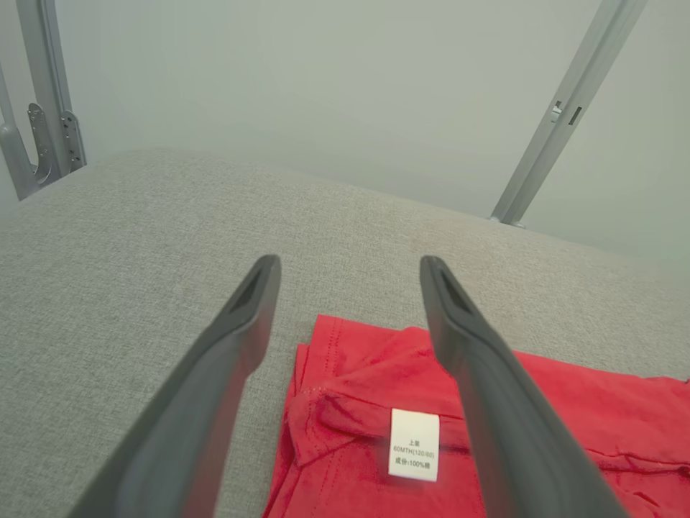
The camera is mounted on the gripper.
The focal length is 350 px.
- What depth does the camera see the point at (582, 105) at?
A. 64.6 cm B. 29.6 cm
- A
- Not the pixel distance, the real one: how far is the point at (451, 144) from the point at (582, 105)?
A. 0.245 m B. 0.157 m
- A
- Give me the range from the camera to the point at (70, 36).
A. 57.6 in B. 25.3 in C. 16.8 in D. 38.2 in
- B
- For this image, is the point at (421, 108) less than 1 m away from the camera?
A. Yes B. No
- A
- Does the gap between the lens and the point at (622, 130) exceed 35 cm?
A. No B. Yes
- B
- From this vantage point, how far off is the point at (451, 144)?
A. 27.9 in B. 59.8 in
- A
